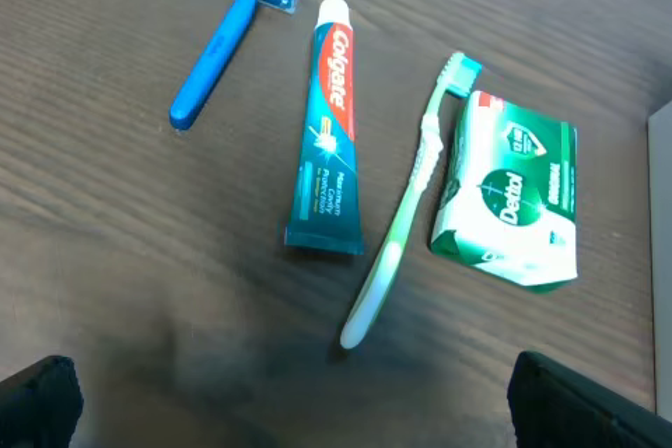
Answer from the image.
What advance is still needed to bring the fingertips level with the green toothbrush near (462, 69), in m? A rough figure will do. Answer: approx. 0.19m
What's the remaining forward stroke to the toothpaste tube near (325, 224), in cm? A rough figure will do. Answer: approx. 10cm
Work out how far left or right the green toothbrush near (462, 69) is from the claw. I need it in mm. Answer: right 101mm
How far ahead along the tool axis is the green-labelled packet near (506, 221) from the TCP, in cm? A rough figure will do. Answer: approx. 10cm
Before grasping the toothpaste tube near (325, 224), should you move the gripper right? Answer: yep
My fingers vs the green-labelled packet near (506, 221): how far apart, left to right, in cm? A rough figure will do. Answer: right 9cm
